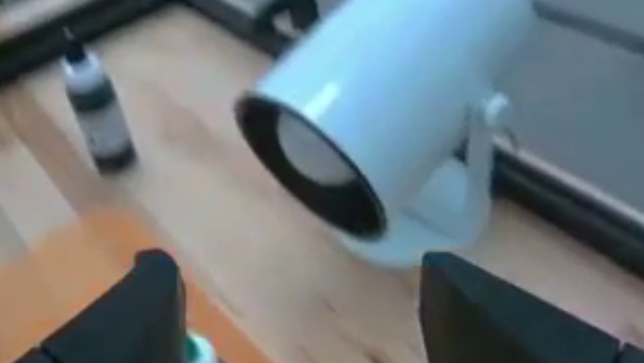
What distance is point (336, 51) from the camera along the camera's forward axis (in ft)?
1.256

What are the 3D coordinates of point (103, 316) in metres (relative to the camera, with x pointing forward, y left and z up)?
(0.081, 0.025, -0.015)

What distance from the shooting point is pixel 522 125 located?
6.686 feet

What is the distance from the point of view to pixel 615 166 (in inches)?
74.18

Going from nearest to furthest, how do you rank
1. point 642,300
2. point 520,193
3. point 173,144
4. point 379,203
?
point 379,203 → point 642,300 → point 520,193 → point 173,144

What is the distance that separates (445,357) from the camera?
99 millimetres

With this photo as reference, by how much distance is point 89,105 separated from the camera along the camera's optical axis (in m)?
0.528

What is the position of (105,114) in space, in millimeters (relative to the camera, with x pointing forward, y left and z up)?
(538, 164, 50)

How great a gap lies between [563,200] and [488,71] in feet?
0.373

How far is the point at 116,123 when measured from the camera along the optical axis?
1.801ft

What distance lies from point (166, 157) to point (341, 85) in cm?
25.3

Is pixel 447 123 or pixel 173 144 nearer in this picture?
pixel 447 123

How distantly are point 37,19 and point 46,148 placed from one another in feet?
0.766

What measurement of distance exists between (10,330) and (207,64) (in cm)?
32.7

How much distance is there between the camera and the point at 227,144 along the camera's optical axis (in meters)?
0.586

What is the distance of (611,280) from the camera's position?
1.464 ft

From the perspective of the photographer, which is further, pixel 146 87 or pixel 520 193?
pixel 146 87

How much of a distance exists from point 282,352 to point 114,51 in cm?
42.0

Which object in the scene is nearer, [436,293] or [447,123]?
[436,293]

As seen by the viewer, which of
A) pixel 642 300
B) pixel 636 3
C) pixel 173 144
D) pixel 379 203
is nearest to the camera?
pixel 379 203

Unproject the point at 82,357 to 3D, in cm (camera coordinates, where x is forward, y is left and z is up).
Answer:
(7.0, 2.3, -1.7)

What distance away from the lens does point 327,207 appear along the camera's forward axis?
0.430m

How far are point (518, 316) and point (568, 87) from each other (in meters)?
2.178
